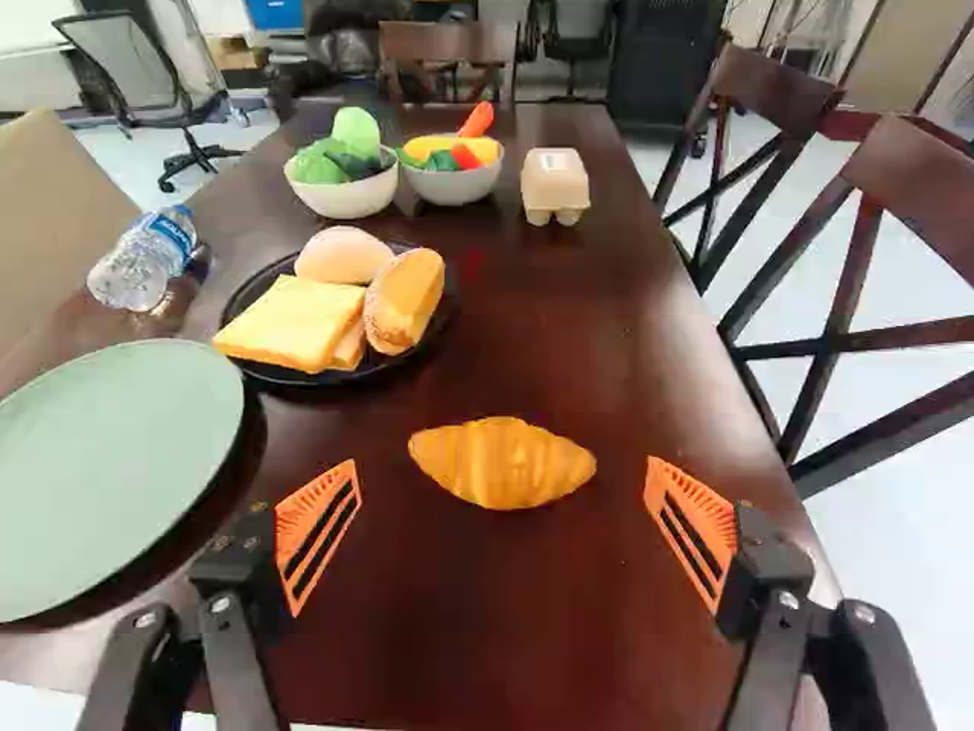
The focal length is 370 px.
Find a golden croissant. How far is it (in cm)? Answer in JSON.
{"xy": [502, 463], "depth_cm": 25.4}
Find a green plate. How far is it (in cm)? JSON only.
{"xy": [116, 440], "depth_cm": 30.6}
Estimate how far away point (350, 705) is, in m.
0.206
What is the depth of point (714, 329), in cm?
39.5
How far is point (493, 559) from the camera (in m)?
0.253
